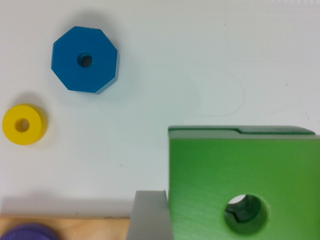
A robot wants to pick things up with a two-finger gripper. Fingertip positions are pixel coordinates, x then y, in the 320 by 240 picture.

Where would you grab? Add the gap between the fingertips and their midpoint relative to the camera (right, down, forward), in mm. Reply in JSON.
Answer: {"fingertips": [[63, 92], [113, 33]], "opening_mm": 90, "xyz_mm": [-84, -66, 358]}

